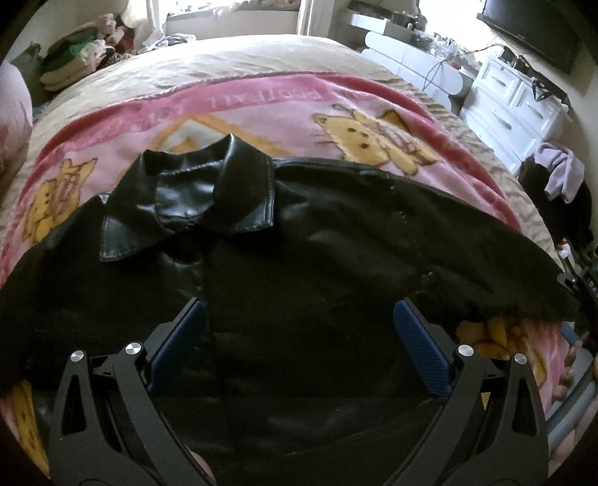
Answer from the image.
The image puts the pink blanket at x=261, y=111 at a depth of 349 mm.
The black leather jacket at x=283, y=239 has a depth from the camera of 206 mm.
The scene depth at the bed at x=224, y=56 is 620 mm.
